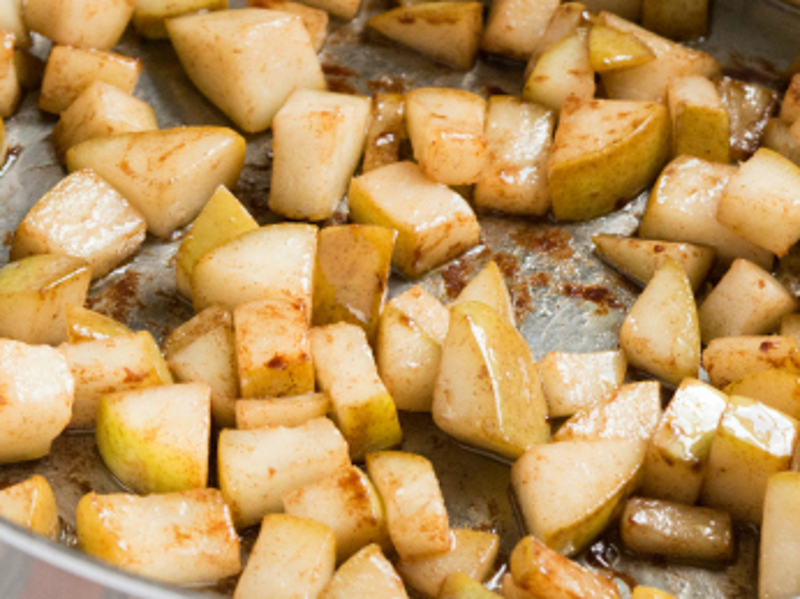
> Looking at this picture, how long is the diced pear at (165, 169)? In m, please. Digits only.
0.032
